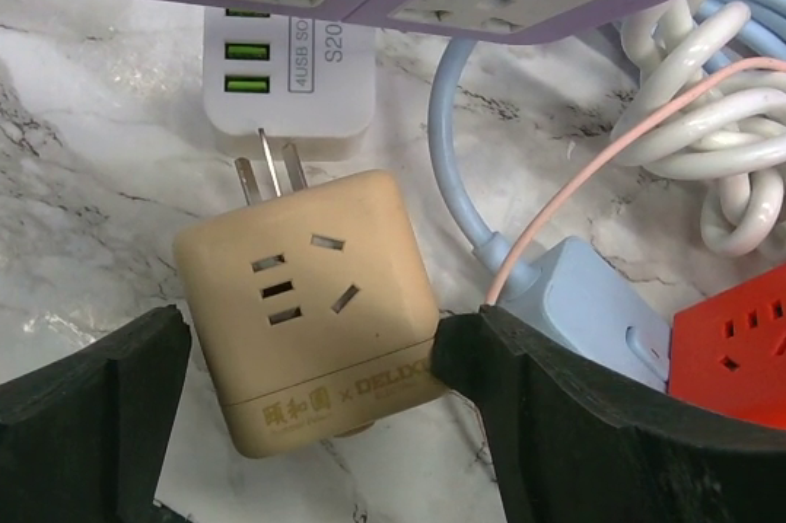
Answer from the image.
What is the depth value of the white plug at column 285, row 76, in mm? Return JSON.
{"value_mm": 160}
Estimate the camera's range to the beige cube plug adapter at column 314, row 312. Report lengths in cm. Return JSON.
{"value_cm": 13.0}
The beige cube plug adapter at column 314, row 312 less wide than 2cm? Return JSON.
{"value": false}
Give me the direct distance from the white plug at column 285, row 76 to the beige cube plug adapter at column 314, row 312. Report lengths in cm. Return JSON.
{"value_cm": 7.0}
